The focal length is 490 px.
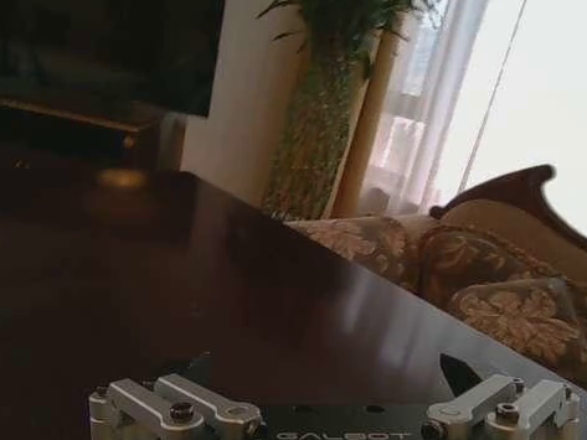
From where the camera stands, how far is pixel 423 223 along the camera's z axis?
1726 mm

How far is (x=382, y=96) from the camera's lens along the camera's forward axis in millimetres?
2669

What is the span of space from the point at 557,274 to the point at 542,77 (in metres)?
1.124

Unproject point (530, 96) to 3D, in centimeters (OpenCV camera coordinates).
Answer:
(105.1, -54.9, 215.8)

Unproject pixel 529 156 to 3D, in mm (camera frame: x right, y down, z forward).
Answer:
(1055, -282, 2163)

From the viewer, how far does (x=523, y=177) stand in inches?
63.77

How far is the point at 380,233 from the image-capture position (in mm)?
1520

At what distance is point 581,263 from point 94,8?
219.6 centimetres

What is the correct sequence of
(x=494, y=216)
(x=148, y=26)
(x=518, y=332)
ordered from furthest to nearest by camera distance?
(x=148, y=26) > (x=494, y=216) > (x=518, y=332)

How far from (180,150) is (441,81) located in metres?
1.409

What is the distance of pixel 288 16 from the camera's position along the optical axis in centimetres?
279.2

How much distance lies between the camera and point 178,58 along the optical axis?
2317 millimetres

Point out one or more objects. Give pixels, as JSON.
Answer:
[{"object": "dark tabletop", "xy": [98, 284]}]

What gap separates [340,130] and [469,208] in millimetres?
726

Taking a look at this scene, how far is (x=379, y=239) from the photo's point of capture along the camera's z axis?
149.7 centimetres

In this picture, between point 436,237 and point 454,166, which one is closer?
point 436,237

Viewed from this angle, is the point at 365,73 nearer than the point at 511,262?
No

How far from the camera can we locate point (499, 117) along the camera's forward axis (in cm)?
225.8
